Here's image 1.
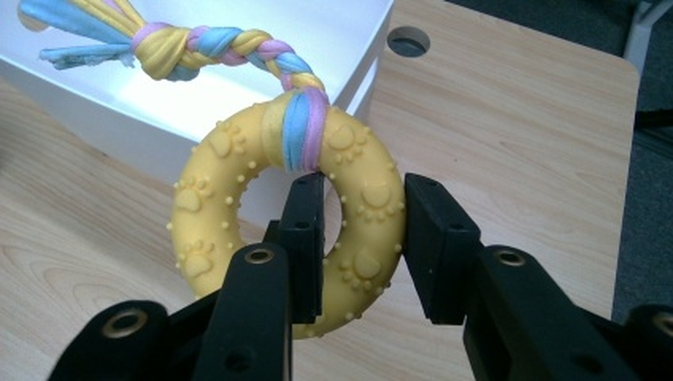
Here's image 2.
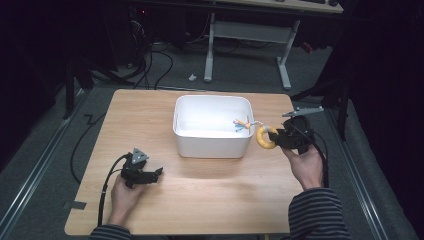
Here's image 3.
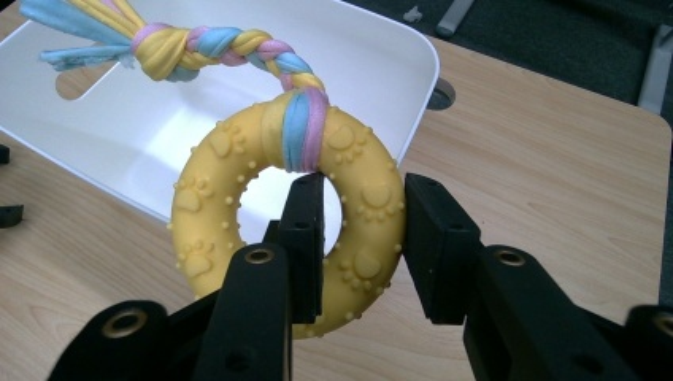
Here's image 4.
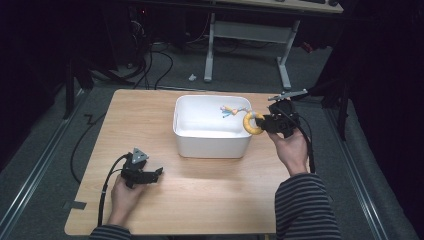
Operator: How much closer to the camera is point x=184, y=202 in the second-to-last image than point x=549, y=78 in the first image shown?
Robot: 0.283 m
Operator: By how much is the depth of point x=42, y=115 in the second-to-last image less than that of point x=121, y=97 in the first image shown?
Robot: 0.089 m
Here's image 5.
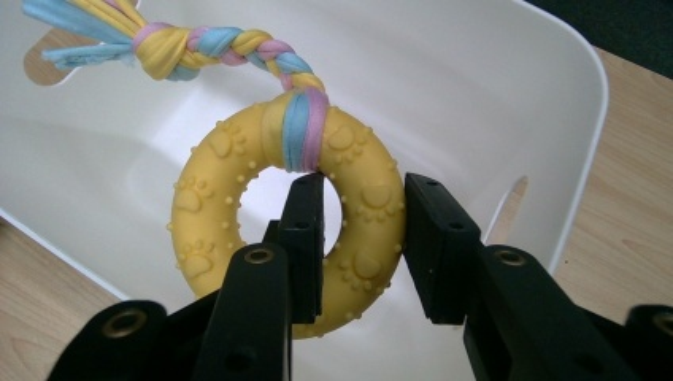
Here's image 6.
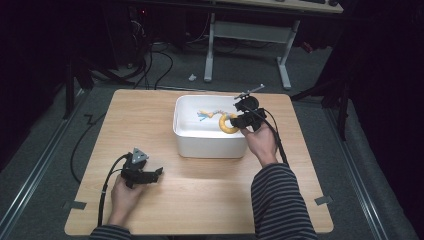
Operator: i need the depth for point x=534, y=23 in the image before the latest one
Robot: about 0.152 m
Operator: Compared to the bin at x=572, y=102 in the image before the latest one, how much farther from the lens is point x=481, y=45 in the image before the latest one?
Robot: about 0.029 m
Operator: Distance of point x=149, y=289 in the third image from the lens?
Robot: about 0.297 m
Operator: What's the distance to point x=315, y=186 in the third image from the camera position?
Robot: about 0.093 m
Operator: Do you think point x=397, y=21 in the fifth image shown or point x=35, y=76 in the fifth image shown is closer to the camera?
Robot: point x=397, y=21 in the fifth image shown
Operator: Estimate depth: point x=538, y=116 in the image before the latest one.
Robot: about 0.176 m
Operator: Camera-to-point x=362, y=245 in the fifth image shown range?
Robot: about 0.093 m
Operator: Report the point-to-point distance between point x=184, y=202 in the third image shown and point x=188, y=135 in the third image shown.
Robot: about 0.293 m
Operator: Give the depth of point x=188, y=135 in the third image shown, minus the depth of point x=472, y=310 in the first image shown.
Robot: 0.285 m
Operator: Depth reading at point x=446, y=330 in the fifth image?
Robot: about 0.241 m
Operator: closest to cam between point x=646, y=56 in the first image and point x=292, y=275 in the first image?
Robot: point x=292, y=275 in the first image
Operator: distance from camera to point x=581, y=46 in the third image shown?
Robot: about 1.332 m
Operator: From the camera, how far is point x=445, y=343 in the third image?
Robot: about 0.279 m
